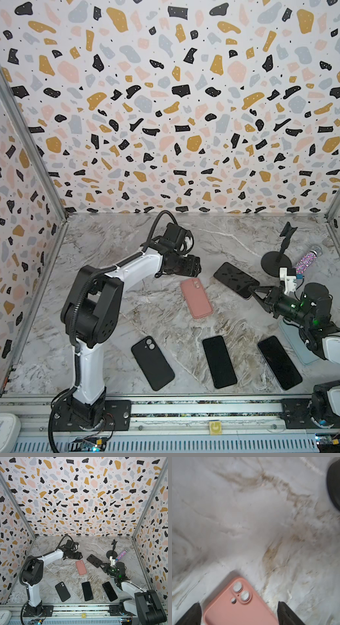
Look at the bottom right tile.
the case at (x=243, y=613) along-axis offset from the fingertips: 1.8 in
